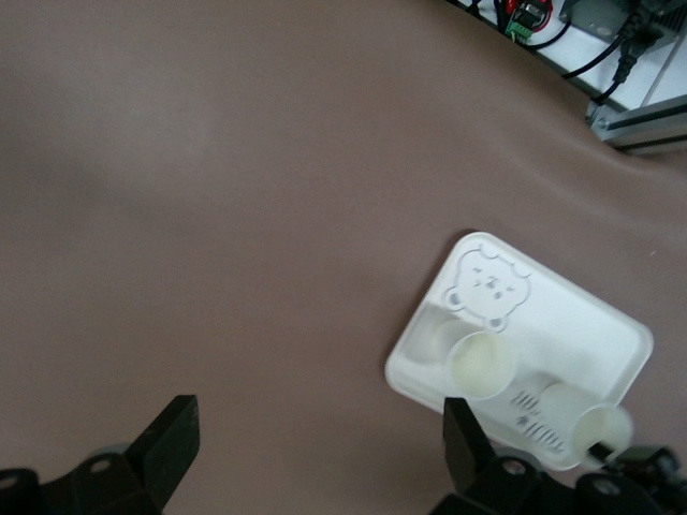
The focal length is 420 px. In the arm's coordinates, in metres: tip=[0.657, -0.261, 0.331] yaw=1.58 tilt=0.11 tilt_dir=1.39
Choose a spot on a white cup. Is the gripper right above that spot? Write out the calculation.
White cup: at (480, 367)
Spot straight below the gripper: (308, 285)
Gap right in the image ≈ 0.196 m
Gap up in the image ≈ -0.098 m
Image right, in the arm's axes = (cos(yaw), sin(yaw)) = (cos(1.58), sin(1.58)) = (-0.009, 1.000)
Image up, in the arm's axes = (-sin(yaw), cos(yaw)) = (-1.000, -0.009)
Move = gap right * image right + gap up * image up = 0.196 * (-0.009, 1.000) + (-0.098) * (-1.000, -0.009) = (0.096, 0.197) m
Goal = tip + move = (0.657, -0.261) + (0.096, 0.197) = (0.753, -0.064) m
Length of the move = sqrt(0.096^2 + 0.197^2) = 0.219 m
Lined up (within 0.02 m)? 0.219 >= 0.02, so no
